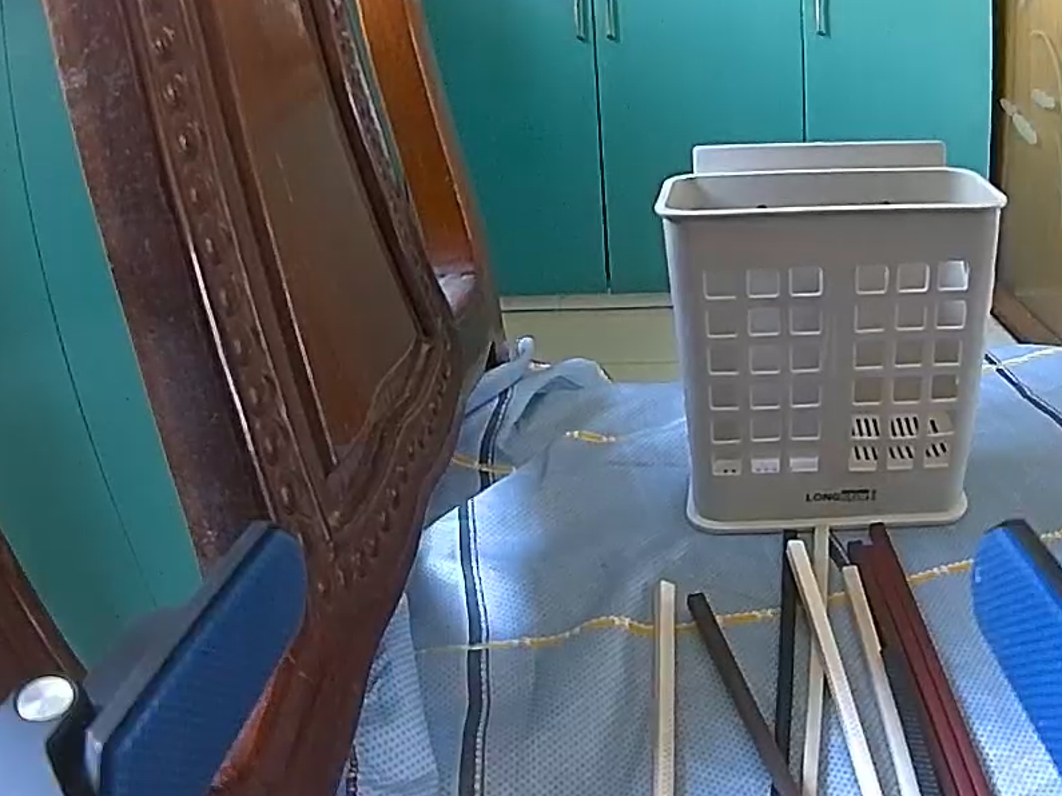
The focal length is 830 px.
1. Exceeds 9.2 cm in width: the white perforated utensil holder at (831, 345)? Reply YES or NO.
YES
2. The white perforated utensil holder at (831, 345) vs the chopsticks at (875, 795), which is nearer the lens?
The chopsticks is nearer the lens.
3. What's the straight distance from the chopsticks at (875, 795) over to the blue cloth at (561, 640)?
15.1 cm
